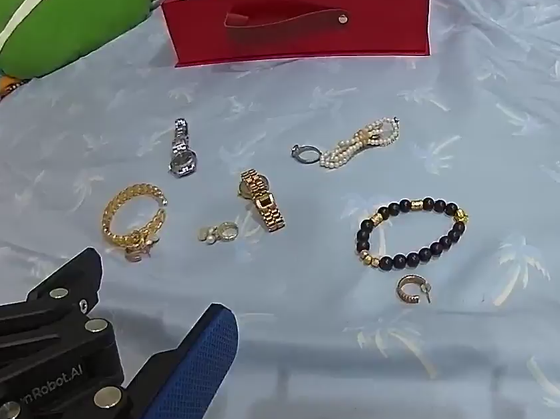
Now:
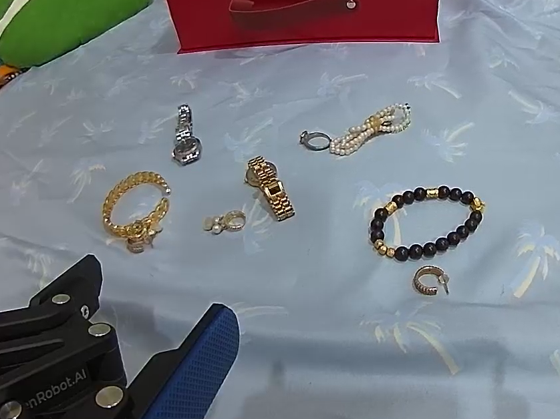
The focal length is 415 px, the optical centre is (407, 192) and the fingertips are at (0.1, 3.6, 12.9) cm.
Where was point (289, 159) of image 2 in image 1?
[281, 172]
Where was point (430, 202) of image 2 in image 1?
[414, 213]
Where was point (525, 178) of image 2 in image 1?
[509, 189]
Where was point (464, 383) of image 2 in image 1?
[444, 387]
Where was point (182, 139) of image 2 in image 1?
[178, 152]
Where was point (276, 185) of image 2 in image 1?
[267, 197]
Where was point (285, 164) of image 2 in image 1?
[277, 177]
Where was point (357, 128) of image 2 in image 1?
[347, 142]
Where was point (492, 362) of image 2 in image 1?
[472, 367]
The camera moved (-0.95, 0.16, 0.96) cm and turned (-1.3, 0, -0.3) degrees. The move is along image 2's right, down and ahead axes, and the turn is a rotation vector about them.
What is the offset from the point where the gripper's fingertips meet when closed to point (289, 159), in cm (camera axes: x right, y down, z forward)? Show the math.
Same point in image 1: (281, 172)
Lens distortion: small
Without the rotation = (281, 172) rotated by (1.3, 0, 0.3) degrees = (281, 162)
Parallax in x = 281 - 289 = -8 px, too small to triangulate
Depth by eye ≈ 29.6 cm
Right of the camera ≈ -8.7 cm
Down from the camera ≈ -2.5 cm
From the fingertips = (right, down, depth) - fingertips = (-8.7, -2.5, 29.6) - (0.1, 3.6, 12.9) = (-8.8, -6.1, 16.7) cm
If I closed now, would that point be between the fingertips? no
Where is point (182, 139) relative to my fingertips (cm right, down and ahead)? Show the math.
Same point in image 1: (178, 152)
Lens distortion: too large to triangulate
Depth by eye ≈ 30.0 cm
Right of the camera ≈ -18.3 cm
Down from the camera ≈ -4.3 cm
From the fingertips = (right, down, depth) - fingertips = (-18.3, -4.3, 30.0) - (0.1, 3.6, 12.9) = (-18.4, -7.9, 17.1) cm
If I closed now, would that point be between the fingertips? no
